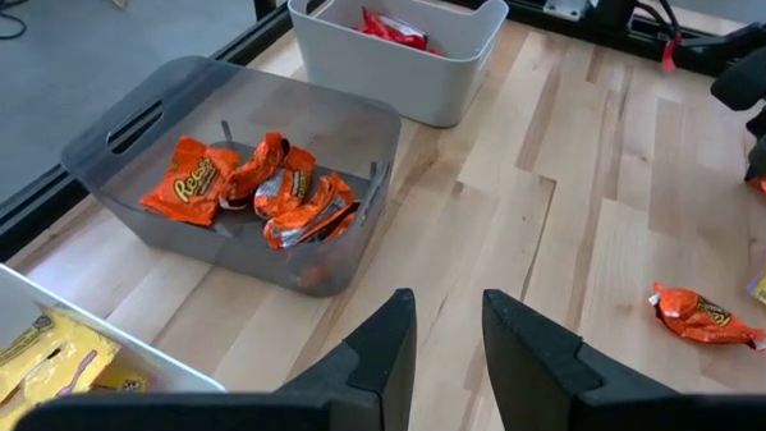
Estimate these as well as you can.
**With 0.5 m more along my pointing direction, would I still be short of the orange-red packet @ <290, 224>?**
Nope

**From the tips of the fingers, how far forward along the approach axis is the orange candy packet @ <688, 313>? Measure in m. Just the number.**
0.167

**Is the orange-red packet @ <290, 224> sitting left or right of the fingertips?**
left

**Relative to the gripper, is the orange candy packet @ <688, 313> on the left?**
Nope

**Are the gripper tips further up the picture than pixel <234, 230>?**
Nope

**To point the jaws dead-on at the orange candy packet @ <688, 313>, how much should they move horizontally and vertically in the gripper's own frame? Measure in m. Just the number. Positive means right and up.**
0.191, -0.102

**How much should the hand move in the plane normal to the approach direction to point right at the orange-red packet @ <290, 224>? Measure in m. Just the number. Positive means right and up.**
-0.101, -0.043

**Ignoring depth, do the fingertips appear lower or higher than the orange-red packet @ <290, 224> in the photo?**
Lower

